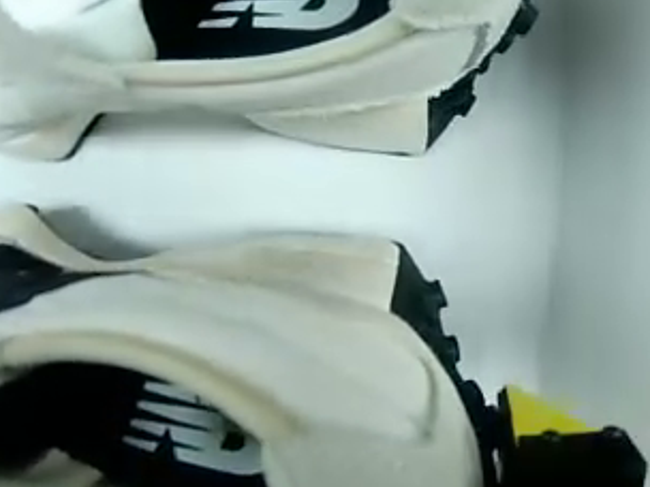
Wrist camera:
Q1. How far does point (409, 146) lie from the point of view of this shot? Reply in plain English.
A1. That's 165mm.

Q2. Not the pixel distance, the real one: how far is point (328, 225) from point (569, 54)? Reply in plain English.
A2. Roughly 123mm.

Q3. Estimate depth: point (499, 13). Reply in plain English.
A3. 83mm or so.

